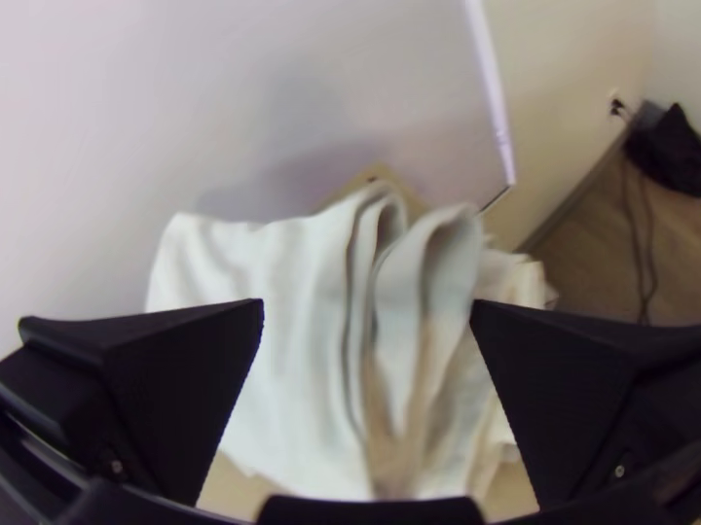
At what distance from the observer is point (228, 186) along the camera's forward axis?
1.358ft

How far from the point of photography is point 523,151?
0.662 m

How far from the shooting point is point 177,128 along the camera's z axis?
1.083ft

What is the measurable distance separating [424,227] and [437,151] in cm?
43.1

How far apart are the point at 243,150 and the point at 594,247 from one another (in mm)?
1222

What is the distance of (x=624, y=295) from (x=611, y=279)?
0.267 ft

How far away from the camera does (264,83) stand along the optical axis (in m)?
0.342

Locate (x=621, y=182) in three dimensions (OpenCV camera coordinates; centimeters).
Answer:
(111.4, -29.7, 101.2)

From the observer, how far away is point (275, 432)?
0.677 ft

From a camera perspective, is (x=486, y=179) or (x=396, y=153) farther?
(x=486, y=179)

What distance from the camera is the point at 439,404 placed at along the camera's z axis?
170 mm

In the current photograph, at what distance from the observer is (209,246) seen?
0.269 meters

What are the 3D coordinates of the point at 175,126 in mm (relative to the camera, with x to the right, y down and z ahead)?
(-207, -151, 327)

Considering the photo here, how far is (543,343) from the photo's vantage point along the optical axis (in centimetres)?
6.6

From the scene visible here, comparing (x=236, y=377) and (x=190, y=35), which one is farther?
(x=190, y=35)

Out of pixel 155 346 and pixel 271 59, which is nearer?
pixel 155 346

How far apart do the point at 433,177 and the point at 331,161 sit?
0.216 metres

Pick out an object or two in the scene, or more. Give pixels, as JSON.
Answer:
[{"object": "white folds", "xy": [305, 282]}, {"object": "dark bag", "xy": [673, 154]}]
